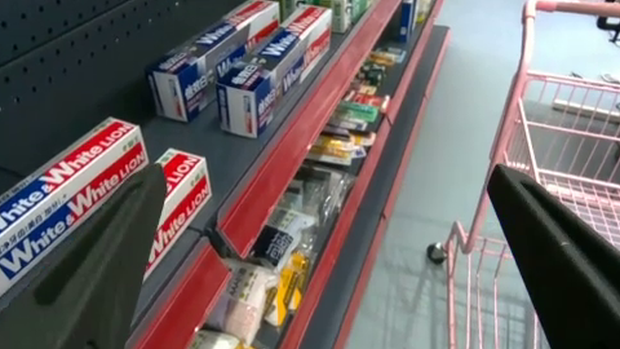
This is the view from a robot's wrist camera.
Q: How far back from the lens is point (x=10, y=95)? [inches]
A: Around 18.5 inches
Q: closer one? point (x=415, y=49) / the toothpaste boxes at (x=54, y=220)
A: The toothpaste boxes at (x=54, y=220)
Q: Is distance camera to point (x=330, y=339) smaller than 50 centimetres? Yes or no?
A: No
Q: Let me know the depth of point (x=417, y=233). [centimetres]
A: Around 154.4 centimetres
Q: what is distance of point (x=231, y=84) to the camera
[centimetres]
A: Around 41.5 centimetres
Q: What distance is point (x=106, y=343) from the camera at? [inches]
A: Around 3.3 inches
